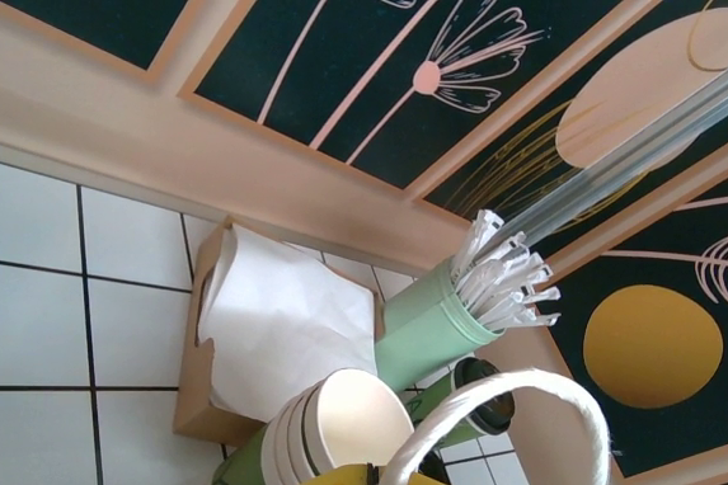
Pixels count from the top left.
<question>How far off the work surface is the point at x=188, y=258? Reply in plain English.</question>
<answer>Its height is 0 millimeters.</answer>
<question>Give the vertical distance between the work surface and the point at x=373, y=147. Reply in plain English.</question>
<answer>Its height is 147 millimeters.</answer>
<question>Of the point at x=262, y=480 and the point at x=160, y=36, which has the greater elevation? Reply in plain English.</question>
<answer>The point at x=160, y=36 is higher.</answer>
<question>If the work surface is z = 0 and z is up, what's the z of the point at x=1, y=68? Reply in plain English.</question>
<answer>Its height is 61 millimeters.</answer>
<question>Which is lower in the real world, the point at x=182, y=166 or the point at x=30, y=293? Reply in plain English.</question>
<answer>It's the point at x=30, y=293.</answer>
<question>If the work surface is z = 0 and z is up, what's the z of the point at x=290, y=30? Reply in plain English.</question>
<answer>It's 209 millimeters up.</answer>
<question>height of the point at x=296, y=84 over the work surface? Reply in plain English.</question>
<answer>Its height is 169 millimeters.</answer>
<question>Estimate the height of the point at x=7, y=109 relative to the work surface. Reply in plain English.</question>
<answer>It's 24 millimeters up.</answer>
